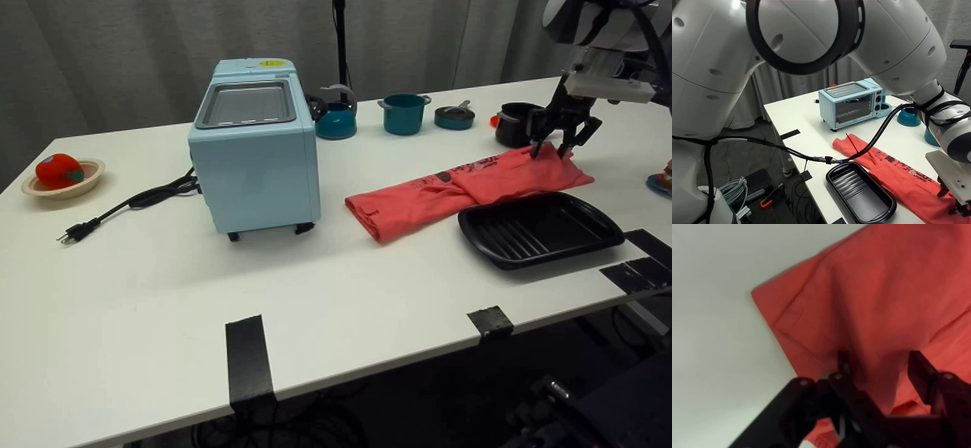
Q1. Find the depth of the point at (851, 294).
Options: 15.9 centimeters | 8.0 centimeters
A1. 15.9 centimeters

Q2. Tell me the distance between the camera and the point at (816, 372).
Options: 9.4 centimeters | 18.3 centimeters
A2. 18.3 centimeters

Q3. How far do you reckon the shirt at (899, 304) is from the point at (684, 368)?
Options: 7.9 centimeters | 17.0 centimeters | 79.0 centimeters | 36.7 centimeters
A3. 17.0 centimeters

